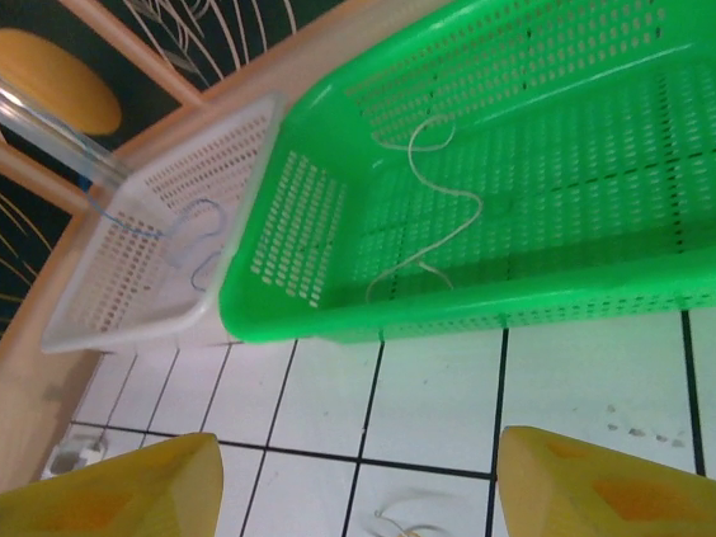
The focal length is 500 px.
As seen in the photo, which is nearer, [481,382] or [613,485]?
[613,485]

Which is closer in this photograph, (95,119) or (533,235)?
(533,235)

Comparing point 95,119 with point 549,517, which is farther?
point 95,119

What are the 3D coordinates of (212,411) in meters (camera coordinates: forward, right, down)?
(0.480, -0.141, 0.139)

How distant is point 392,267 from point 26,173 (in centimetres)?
62.8

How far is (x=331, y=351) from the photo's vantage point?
419mm

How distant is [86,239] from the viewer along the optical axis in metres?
0.788

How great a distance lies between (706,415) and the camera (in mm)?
239

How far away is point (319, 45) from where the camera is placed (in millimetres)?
534

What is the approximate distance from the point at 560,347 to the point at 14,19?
27.81 inches

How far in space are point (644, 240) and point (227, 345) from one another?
1.275 feet

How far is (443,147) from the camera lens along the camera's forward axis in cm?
45.1

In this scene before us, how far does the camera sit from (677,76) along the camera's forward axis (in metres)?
0.336

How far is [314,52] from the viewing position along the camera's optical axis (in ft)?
1.781

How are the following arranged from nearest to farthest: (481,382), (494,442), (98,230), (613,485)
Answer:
(613,485) < (494,442) < (481,382) < (98,230)

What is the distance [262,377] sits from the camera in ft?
1.504

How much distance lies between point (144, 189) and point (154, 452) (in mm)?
662

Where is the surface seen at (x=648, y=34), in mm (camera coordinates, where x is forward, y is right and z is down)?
(347, 199, -161)

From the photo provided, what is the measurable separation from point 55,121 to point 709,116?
2.667ft

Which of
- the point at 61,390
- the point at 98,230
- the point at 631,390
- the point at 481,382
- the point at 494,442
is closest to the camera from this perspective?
the point at 631,390

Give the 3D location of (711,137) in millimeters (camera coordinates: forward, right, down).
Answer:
(301, 210, -78)

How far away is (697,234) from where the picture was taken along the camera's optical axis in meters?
0.280

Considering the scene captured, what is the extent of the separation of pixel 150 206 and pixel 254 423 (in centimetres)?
39.3
